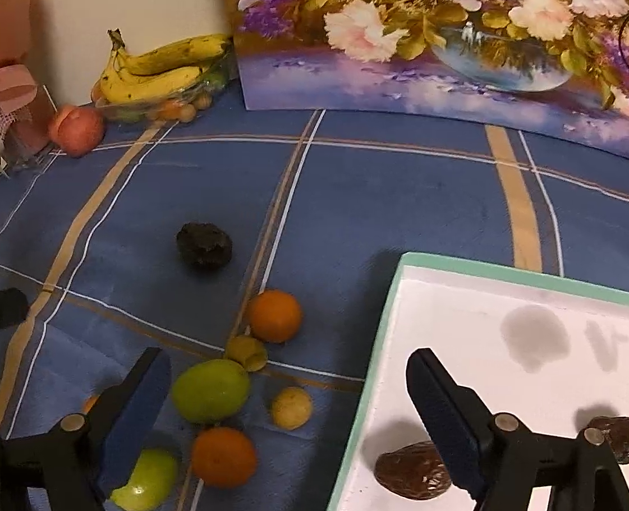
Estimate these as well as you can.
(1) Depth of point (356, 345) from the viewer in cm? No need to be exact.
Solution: 22 cm
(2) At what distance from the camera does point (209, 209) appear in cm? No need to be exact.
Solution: 30 cm
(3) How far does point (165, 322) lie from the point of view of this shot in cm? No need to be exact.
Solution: 24 cm
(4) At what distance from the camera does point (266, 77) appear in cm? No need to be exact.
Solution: 37 cm
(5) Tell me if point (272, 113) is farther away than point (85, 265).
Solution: yes
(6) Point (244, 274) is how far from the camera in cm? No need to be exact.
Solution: 26 cm
